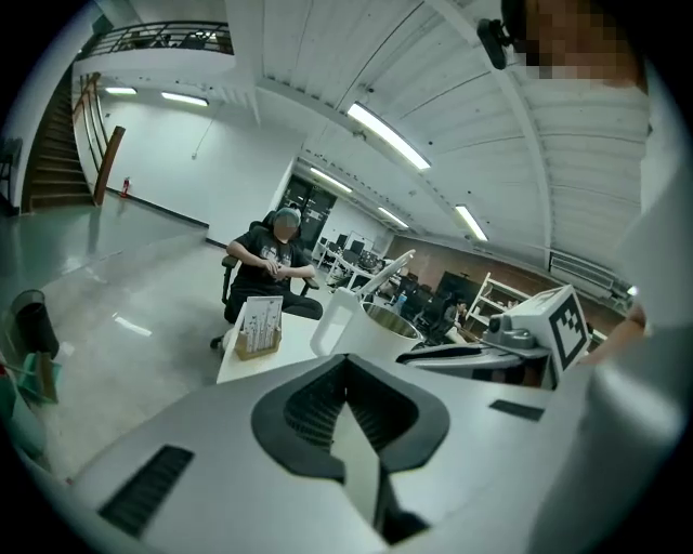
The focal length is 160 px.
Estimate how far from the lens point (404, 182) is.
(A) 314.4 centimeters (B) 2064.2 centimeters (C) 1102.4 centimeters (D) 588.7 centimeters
A
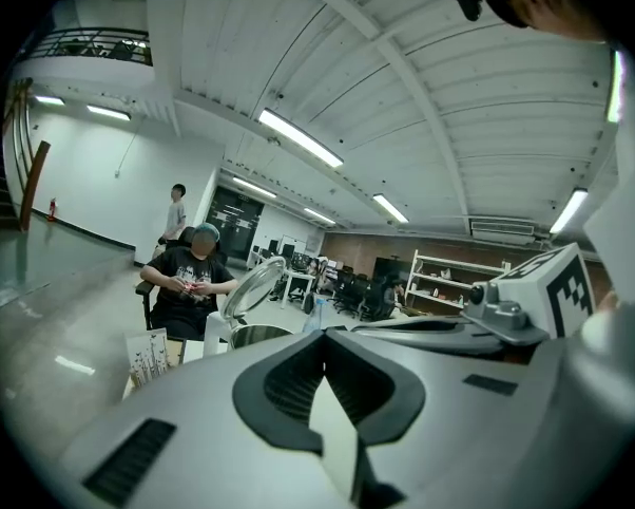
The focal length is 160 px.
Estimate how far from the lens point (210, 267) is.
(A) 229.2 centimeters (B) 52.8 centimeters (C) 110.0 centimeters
C
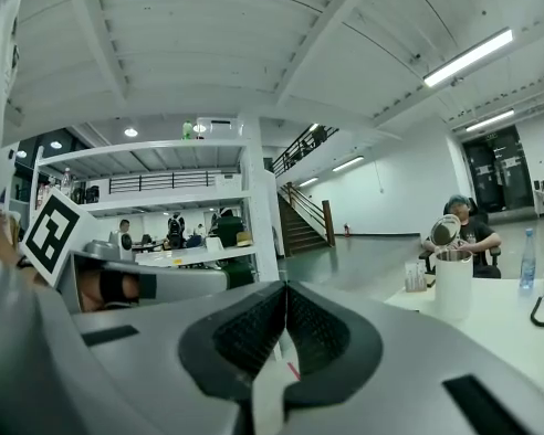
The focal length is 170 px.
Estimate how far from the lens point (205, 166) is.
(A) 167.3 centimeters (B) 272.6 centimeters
A
